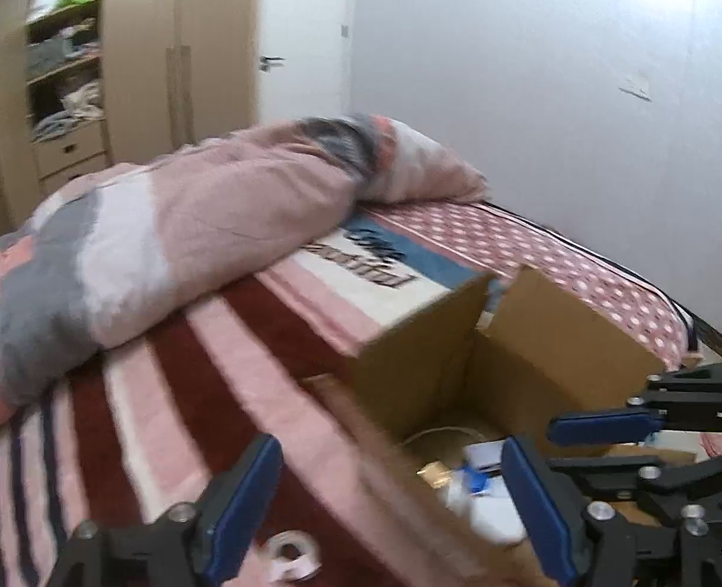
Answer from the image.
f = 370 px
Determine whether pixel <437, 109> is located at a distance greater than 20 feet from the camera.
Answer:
no
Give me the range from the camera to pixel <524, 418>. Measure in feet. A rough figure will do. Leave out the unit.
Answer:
1
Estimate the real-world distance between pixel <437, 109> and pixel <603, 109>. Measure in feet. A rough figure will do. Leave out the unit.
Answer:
4
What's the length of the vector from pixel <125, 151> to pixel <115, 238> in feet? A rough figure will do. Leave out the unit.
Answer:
5
